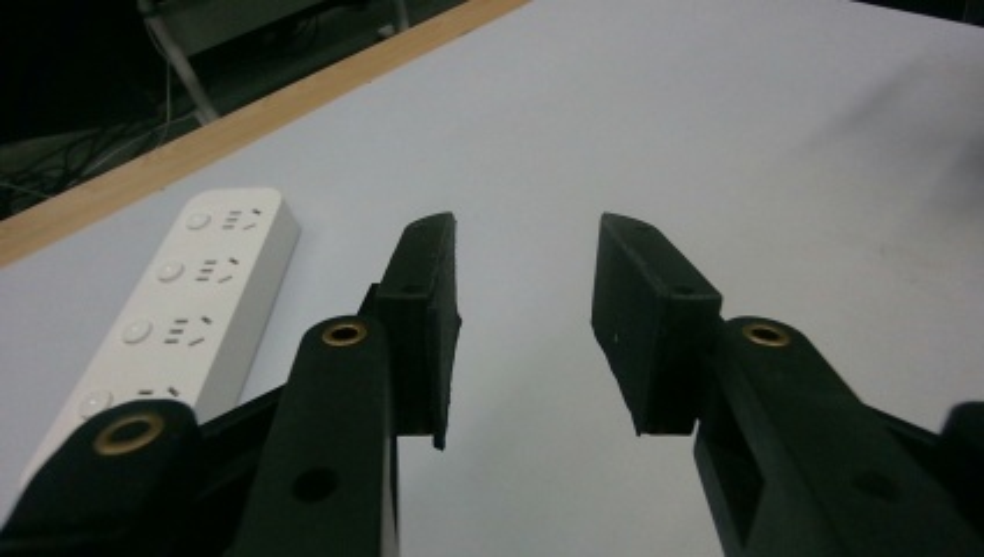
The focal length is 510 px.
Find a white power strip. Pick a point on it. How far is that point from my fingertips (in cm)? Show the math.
Where the fingertips would meet: pixel (537, 287), depth ≈ 11.2 cm
White power strip: pixel (175, 353), depth ≈ 25.8 cm
Forward = object depth - fingertip depth = 25.8 - 11.2 = 14.6 cm
Right of the fingertips ≈ -17.3 cm
Down from the fingertips ≈ 3.7 cm
Total distance = √(forward² + right² + down²) = √(14.6² + (-17.3)² + 3.7²) = 22.9 cm
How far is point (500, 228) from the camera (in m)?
0.341
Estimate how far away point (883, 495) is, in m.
0.052
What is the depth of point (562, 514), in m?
0.223
